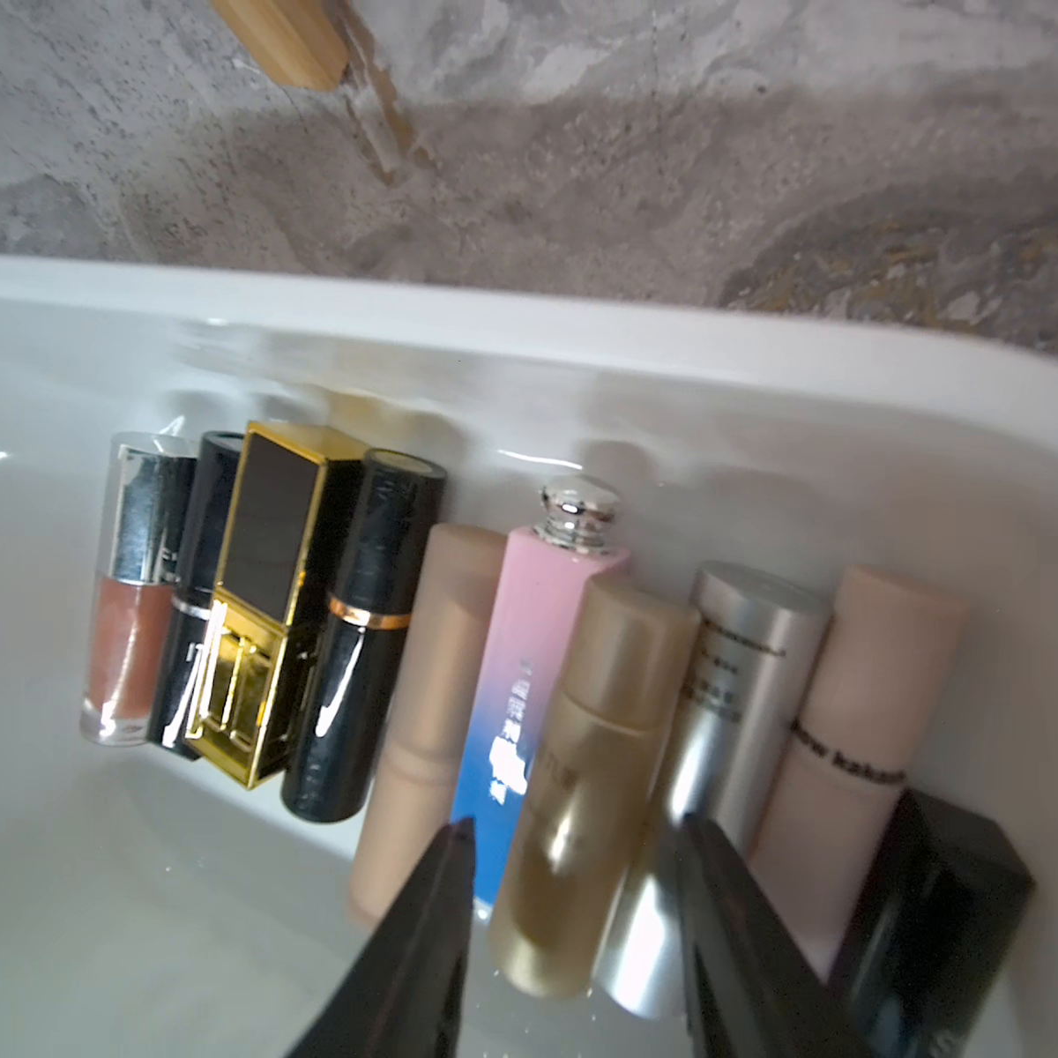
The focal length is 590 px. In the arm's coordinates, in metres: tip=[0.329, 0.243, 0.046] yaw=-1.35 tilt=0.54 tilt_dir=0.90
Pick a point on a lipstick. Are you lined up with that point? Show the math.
Lipstick: at (596, 733)
Spot straight below the gripper: (592, 850)
Gap right in the image ≈ 0.000 m
Gap up in the image ≈ 0.018 m
Image right, in the arm's axes = (cos(yaw), sin(yaw)) = (cos(-1.35), sin(-1.35)) = (0.219, -0.976)
Image up, in the arm's axes = (-sin(yaw), cos(yaw)) = (0.976, 0.219)
Move = gap right × image right + gap up × image up = 0.000 × (0.219, -0.976) + 0.018 × (0.976, 0.219) = (0.018, 0.004) m
Goal = tip + move = (0.329, 0.243) + (0.018, 0.004) = (0.347, 0.247) m
Length of the move = √(0.018² + 0.004²) = 0.018 m
Lined up (within 0.02 m)? 0.018 < 0.02, so yes
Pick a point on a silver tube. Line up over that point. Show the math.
Silver tube: at (741, 679)
Spot straight below the gripper: (592, 850)
Gap right in the image ≈ 0.022 m
Gap up in the image ≈ 0.027 m
Image right, in the arm's axes = (cos(yaw), sin(yaw)) = (cos(-1.35), sin(-1.35)) = (0.219, -0.976)
Image up, in the arm's axes = (-sin(yaw), cos(yaw)) = (0.976, 0.219)
Move = gap right × image right + gap up × image up = 0.022 × (0.219, -0.976) + 0.027 × (0.976, 0.219) = (0.031, -0.016) m
Goal = tip + move = (0.329, 0.243) + (0.031, -0.016) = (0.360, 0.227) m
Length of the move = √(0.031² + (-0.016)²) = 0.035 m
Already lined up (within 0.02 m)? 0.035 ≥ 0.02, so no
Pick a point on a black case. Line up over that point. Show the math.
Black case: at (933, 915)
Spot straight below the gripper: (592, 850)
Gap right in the image ≈ 0.051 m
Gap up in the image ≈ -0.005 m
Image right, in the arm's axes = (cos(yaw), sin(yaw)) = (cos(-1.35), sin(-1.35)) = (0.219, -0.976)
Image up, in the arm's axes = (-sin(yaw), cos(yaw)) = (0.976, 0.219)
Move = gap right × image right + gap up × image up = 0.051 × (0.219, -0.976) + (-0.005) × (0.976, 0.219) = (0.006, -0.051) m
Goal = tip + move = (0.329, 0.243) + (0.006, -0.051) = (0.335, 0.192) m
Length of the move = √(0.006² + (-0.051)²) = 0.051 m
Already lined up (within 0.02 m)? 0.051 ≥ 0.02, so no
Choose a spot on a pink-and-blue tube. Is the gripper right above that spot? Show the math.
Pink-and-blue tube: at (531, 659)
Spot straight below the gripper: (592, 850)
Gap right in the image ≈ -0.016 m
Gap up in the image ≈ 0.026 m
Image right, in the arm's axes = (cos(yaw), sin(yaw)) = (cos(-1.35), sin(-1.35)) = (0.219, -0.976)
Image up, in the arm's axes = (-sin(yaw), cos(yaw)) = (0.976, 0.219)
Move = gap right × image right + gap up × image up = -0.016 × (0.219, -0.976) + 0.026 × (0.976, 0.219) = (0.022, 0.021) m
Goal = tip + move = (0.329, 0.243) + (0.022, 0.021) = (0.351, 0.264) m
Length of the move = √(0.022² + 0.021²) = 0.030 m
Lined up (within 0.02 m)? 0.030 ≥ 0.02, so no
